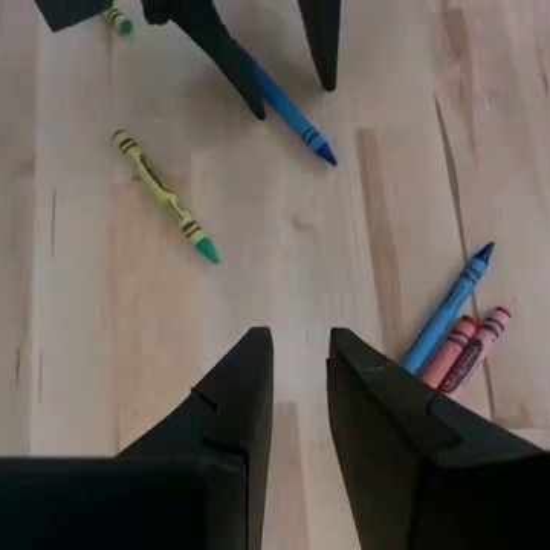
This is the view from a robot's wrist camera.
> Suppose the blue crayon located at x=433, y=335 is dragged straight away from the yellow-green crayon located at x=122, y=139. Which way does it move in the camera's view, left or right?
right
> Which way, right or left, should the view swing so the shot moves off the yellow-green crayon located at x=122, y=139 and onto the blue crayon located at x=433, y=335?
right
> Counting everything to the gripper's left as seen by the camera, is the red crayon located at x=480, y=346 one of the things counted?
no
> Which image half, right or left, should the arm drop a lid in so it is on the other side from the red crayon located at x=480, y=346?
left
